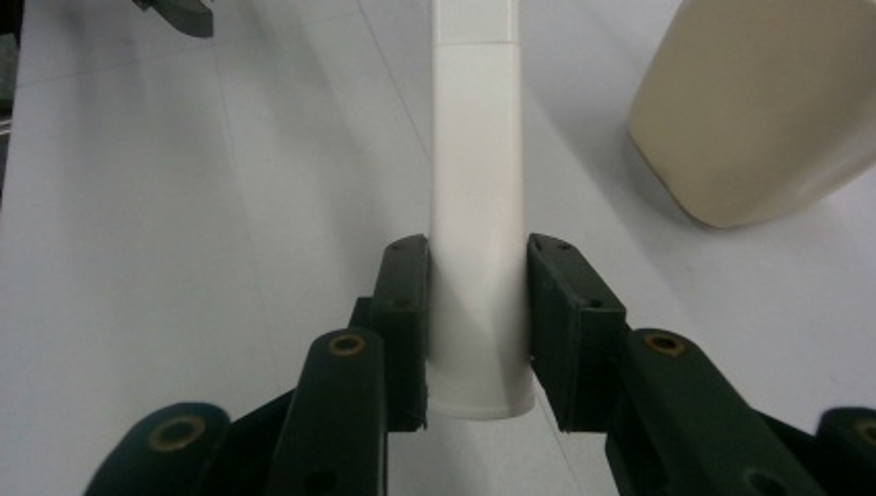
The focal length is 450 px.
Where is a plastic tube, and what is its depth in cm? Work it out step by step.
Location: (476, 207)
Edges: (432, 209), (523, 209)
Size in pixels = 523 − 432 = 91 px
Real size ≈ 1.7 cm
Distance = focal length × real size ÷ size in pixels = 450 × 1.7 ÷ 91 = 8.4 cm
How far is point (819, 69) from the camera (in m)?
0.13
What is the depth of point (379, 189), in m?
0.22
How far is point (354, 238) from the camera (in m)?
0.20
